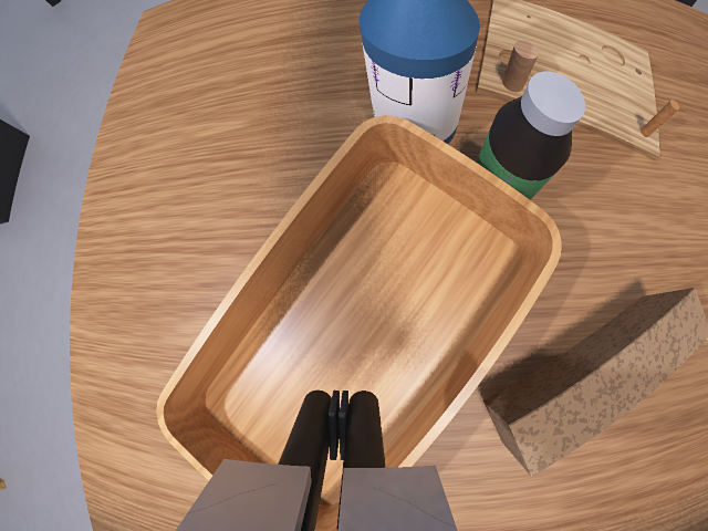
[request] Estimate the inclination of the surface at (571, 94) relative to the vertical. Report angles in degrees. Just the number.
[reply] 90
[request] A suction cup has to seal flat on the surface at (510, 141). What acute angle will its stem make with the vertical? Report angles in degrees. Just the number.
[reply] 66
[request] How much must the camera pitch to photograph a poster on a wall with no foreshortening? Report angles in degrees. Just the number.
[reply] 78
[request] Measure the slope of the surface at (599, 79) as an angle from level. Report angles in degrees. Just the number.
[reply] 0
